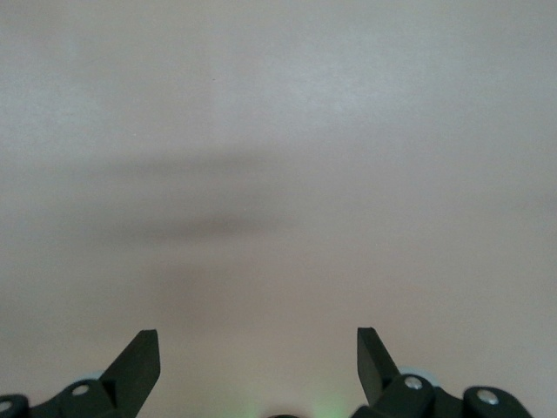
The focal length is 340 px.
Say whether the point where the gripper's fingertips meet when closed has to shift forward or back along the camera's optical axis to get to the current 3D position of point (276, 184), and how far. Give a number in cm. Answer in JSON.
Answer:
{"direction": "forward", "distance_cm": 41.4}

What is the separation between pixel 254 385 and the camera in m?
0.686

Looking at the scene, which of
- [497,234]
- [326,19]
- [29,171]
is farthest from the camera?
[497,234]

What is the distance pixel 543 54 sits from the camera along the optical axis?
0.528 m

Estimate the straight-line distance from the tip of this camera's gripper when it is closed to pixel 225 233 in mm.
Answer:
446

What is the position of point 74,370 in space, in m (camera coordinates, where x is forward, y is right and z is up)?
(0.671, -0.415, -0.323)

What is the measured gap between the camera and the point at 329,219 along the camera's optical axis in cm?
59.5

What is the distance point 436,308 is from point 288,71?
511 mm

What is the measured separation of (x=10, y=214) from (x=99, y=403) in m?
0.649

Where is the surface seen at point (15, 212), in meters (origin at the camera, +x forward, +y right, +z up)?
(0.586, -0.467, -0.004)

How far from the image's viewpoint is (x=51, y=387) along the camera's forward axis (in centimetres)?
68.1

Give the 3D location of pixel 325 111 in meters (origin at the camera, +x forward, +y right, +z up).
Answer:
(0.547, 0.072, 0.161)

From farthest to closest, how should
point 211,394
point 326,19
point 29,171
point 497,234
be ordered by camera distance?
1. point 211,394
2. point 497,234
3. point 29,171
4. point 326,19

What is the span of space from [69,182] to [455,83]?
664 mm

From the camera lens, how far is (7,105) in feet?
1.771

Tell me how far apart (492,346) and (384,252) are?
0.308 m

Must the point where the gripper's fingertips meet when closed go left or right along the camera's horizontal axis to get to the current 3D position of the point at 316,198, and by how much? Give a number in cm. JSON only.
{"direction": "right", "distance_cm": 7.2}

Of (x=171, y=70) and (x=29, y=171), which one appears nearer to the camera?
(x=171, y=70)

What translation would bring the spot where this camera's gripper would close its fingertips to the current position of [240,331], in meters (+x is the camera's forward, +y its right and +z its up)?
(0.488, -0.067, -0.175)

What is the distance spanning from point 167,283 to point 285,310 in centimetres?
22.6

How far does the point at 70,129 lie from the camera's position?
550mm

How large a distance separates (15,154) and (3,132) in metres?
0.038

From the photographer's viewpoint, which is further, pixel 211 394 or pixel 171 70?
pixel 211 394

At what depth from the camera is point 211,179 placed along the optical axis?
575 millimetres

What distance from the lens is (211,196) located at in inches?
22.93

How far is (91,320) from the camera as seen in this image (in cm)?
64.0

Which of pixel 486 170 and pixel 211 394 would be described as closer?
pixel 486 170
